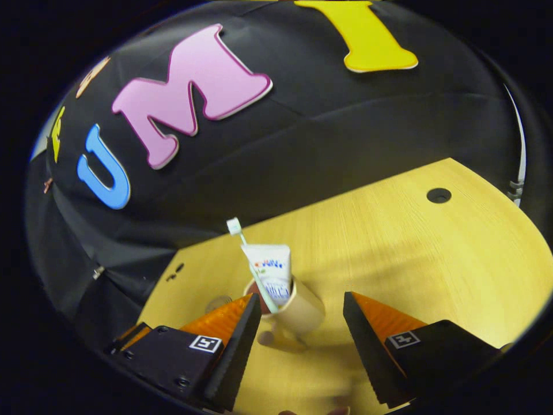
lens-to-spot at x=388, y=336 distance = 5.7 cm
the spot at x=203, y=276 depth beyond the spot at x=403, y=124 = 14.2 cm
d_depth(the spot at x=414, y=211, the spot at x=355, y=323) = 15.5 cm
spatial distance the spot at x=355, y=323 to the spot at x=292, y=333 = 14.3 cm
distance between the spot at x=414, y=211 and the spot at x=403, y=124 = 21.8 cm
